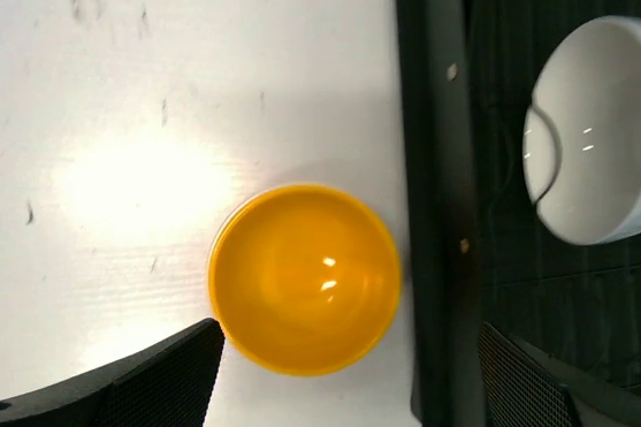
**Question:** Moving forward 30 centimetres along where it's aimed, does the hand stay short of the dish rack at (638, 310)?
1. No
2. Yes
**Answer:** 1.

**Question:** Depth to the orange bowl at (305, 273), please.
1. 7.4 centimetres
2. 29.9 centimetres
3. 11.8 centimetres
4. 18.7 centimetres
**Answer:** 2.

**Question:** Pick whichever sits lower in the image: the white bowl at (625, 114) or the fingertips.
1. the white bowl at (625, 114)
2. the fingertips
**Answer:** 2.

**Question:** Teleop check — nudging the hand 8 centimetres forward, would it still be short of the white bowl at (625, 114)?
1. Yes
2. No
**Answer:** 1.

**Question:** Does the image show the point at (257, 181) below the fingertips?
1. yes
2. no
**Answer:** 2.

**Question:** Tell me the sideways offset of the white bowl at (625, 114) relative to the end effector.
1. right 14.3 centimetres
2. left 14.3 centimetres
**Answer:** 1.

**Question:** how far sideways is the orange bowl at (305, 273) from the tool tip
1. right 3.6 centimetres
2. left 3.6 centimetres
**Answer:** 2.

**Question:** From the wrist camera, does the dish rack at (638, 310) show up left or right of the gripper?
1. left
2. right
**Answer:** 2.

